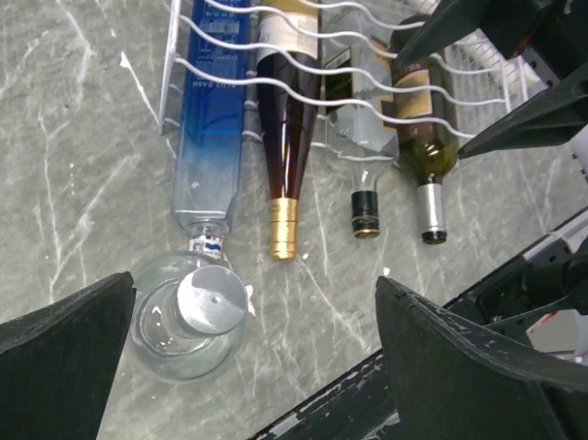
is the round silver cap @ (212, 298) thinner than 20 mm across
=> No
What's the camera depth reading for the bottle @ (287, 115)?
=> 447 mm
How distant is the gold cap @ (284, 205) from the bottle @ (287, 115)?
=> 98 mm
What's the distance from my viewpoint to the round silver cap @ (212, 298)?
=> 190 mm
